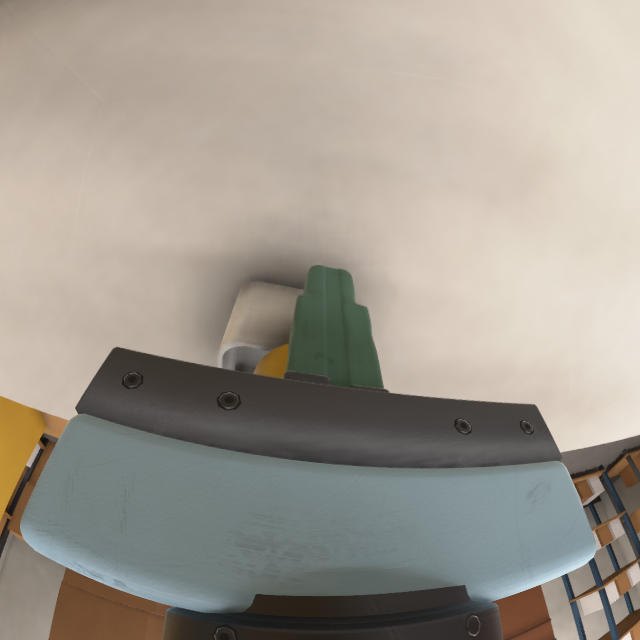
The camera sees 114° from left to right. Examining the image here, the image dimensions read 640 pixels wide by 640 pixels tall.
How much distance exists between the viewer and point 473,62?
117 millimetres

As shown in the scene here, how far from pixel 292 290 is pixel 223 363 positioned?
0.203ft

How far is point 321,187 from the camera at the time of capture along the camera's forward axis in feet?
0.519

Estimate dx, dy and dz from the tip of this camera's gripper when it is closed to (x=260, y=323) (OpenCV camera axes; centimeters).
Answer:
(-3.1, 1.8, -0.2)

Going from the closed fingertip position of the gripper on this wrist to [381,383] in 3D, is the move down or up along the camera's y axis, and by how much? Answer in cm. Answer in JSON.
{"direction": "down", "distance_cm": 3.5}

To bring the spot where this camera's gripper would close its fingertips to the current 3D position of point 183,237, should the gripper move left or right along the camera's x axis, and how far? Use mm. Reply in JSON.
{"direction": "left", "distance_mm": 82}

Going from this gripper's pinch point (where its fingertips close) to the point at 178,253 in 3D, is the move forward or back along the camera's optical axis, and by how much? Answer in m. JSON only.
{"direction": "forward", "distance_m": 0.023}

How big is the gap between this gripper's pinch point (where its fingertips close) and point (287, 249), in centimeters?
4.1

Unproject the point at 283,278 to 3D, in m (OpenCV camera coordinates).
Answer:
(-0.021, -0.024, 0.187)

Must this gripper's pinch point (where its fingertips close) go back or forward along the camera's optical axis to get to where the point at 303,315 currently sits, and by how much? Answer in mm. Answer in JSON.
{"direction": "back", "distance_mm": 43}

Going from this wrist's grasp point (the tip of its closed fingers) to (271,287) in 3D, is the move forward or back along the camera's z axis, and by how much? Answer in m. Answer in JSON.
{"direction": "forward", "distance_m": 0.028}

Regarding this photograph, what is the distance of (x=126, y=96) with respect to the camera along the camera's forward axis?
0.120 meters

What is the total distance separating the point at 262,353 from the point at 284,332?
0.072 metres

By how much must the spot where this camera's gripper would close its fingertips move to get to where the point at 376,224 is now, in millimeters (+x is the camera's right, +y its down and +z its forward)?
(28, -36, 19)

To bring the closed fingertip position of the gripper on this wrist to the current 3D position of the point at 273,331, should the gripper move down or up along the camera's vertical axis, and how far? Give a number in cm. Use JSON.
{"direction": "down", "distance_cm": 2.2}

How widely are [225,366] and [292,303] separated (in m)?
0.049

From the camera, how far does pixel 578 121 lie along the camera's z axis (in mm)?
127

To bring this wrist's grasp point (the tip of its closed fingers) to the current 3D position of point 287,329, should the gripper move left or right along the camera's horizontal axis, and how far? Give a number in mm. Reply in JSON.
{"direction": "left", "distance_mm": 19}

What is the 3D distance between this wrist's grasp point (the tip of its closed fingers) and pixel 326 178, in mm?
57

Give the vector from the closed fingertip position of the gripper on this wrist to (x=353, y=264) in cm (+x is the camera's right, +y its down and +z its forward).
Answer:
(1.6, -1.6, 3.2)
